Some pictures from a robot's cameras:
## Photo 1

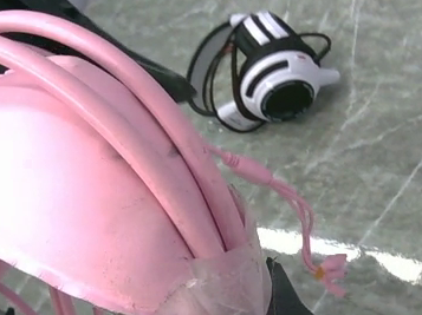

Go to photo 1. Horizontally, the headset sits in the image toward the right.
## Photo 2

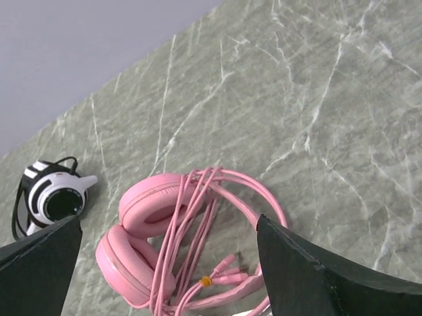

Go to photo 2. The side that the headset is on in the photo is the left.
